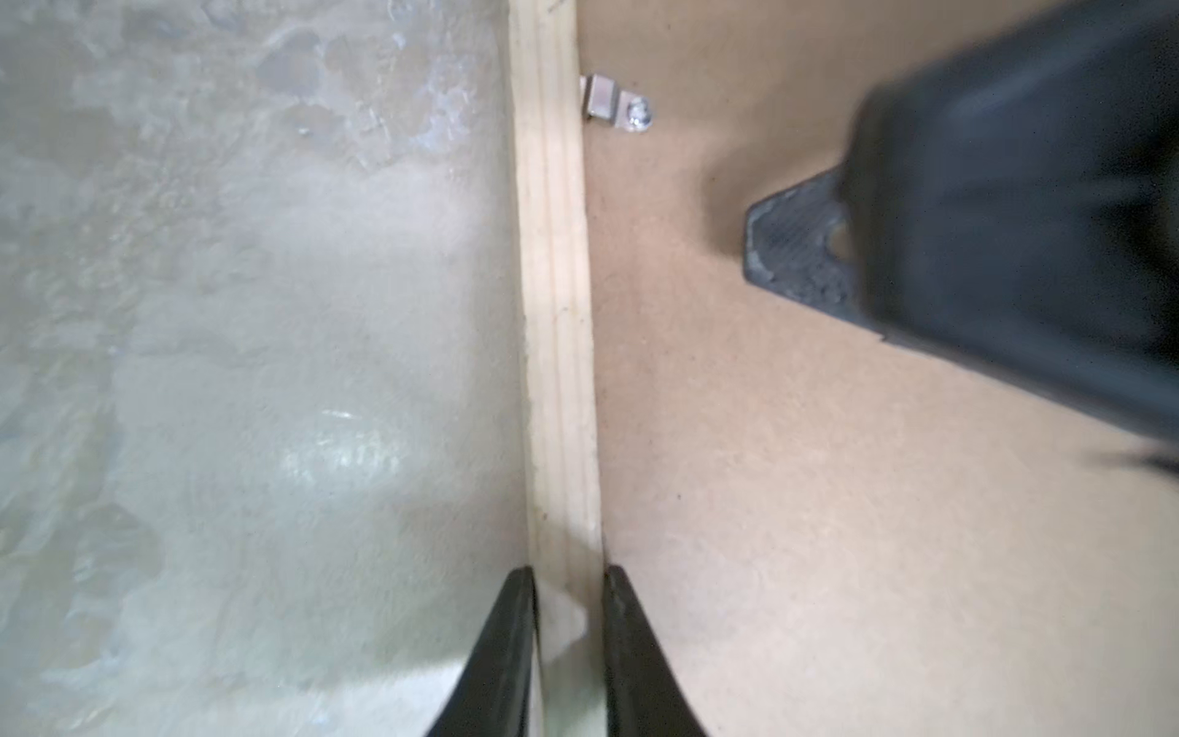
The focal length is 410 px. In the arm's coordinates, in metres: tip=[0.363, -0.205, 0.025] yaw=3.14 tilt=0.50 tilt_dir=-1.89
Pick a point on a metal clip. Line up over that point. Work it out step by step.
Metal clip: pixel (616, 105)
Going straight down, the gripper lands at: (565, 595)
Offset right in the picture ~ 0.014 m
Offset up in the picture ~ 0.108 m
Picture right, in the arm's axes = (cos(yaw), sin(yaw)) = (cos(3.14), sin(3.14)) = (-1.000, 0.002)
Picture up, in the arm's axes = (-sin(yaw), cos(yaw)) = (-0.002, -1.000)
Move = offset right * picture right + offset up * picture up = 0.014 * (-1.000, 0.002) + 0.108 * (-0.002, -1.000) = (-0.014, -0.108) m
Target = tip + move = (0.363, -0.205) + (-0.014, -0.108) = (0.349, -0.313) m
Length of the move = sqrt((-0.014)**2 + (-0.108)**2) = 0.109 m
Lined up before moving (within 0.02 m)? 0.109 >= 0.02, so no
